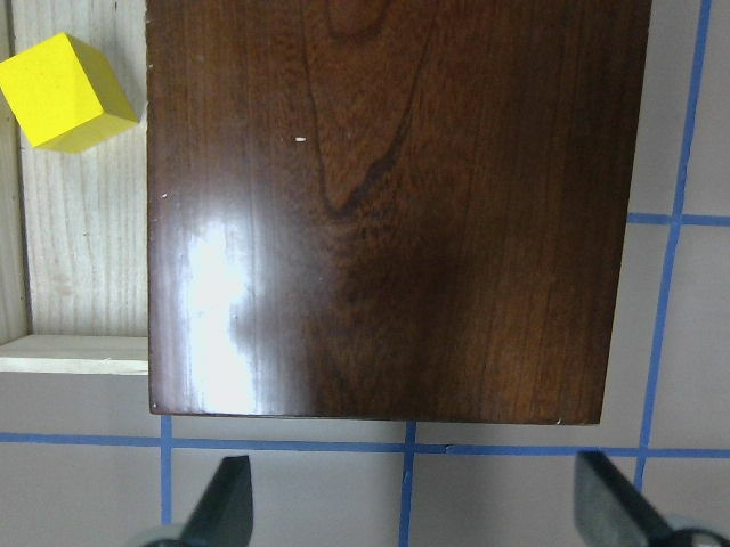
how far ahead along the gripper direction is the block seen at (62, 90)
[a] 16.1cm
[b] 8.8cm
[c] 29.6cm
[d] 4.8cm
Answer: a
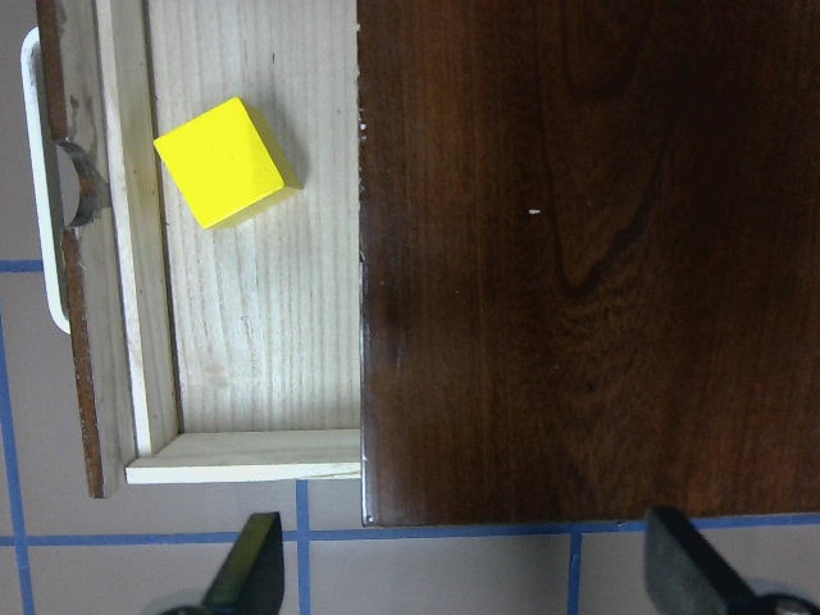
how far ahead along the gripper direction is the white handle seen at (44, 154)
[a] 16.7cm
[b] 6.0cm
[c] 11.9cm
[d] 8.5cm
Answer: a
